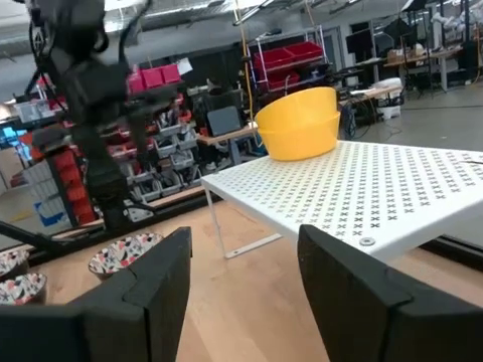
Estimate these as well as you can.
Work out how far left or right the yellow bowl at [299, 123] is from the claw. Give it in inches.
right by 4.1
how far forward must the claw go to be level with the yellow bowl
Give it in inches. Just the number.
13.1
